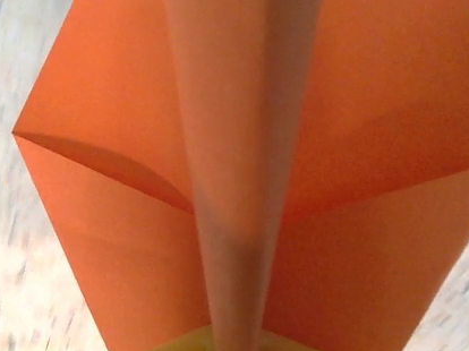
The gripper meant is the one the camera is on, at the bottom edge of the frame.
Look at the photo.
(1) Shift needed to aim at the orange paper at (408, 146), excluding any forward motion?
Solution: 3.3 cm right, then 4.2 cm up
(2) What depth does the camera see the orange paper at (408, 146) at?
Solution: 8.3 cm
